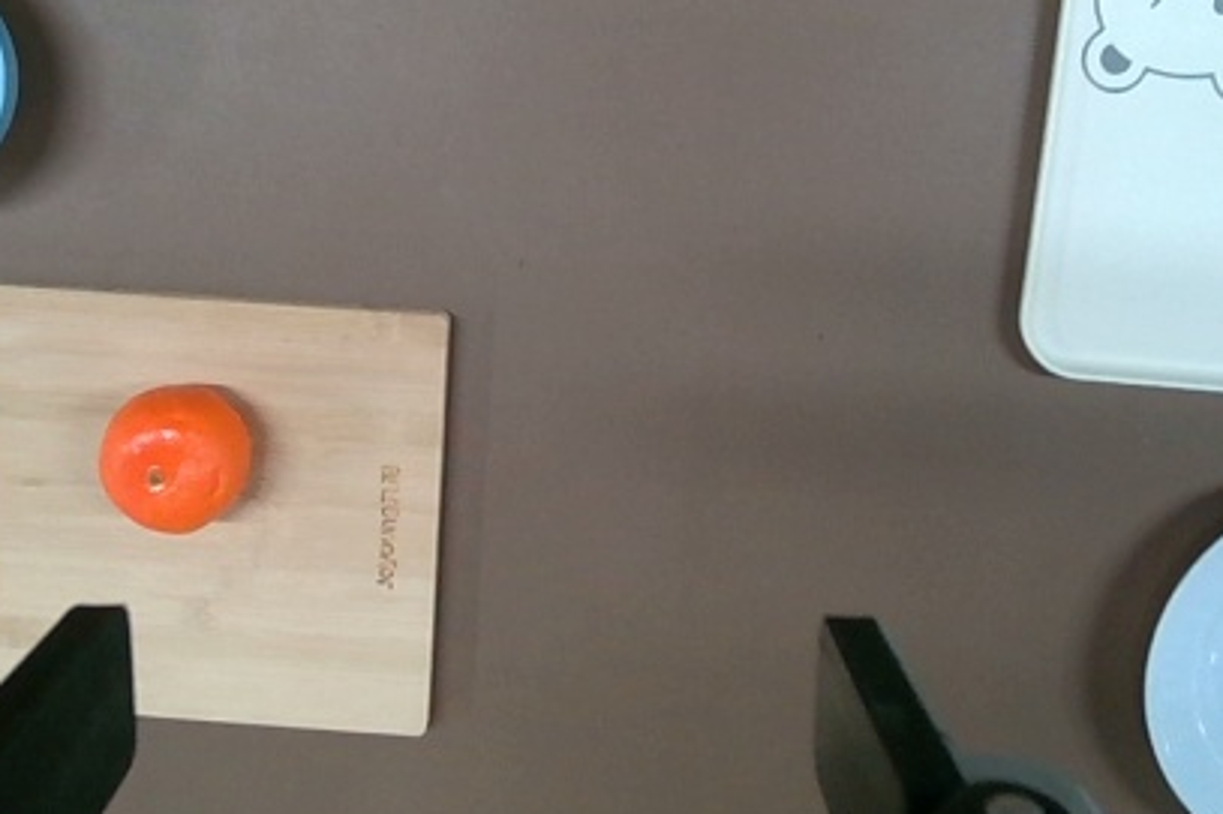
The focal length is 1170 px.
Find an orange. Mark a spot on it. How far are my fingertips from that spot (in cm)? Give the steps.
Where the fingertips would meet: pixel (477, 681), depth: about 16.4 cm
Orange: pixel (175, 446), depth: about 57.5 cm
Ahead = object depth - fingertip depth = 57.5 - 16.4 = 41.1 cm
Right of the fingertips: about -17.5 cm
Down from the fingertips: about 3.9 cm
Total distance = sqrt(ahead^2 + right^2 + down^2) = sqrt(41.1^2 + (-17.5)^2 + 3.9^2) = 44.8 cm
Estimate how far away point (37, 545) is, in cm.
63.9
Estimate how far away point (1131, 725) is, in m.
0.655
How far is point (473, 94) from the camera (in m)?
0.623
